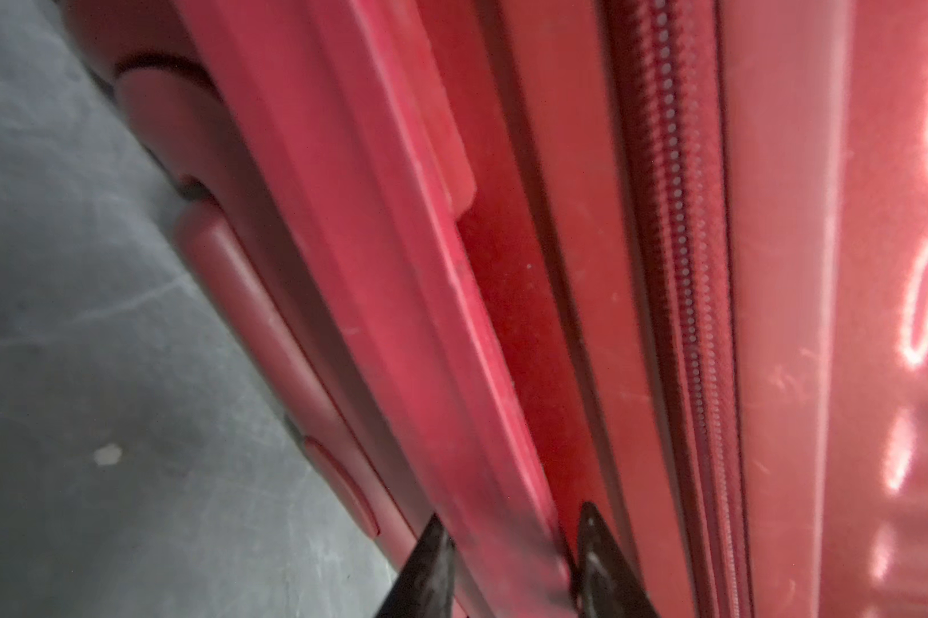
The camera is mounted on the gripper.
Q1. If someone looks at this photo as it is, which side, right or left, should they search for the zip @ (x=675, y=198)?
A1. right

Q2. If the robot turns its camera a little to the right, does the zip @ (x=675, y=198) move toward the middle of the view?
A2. yes

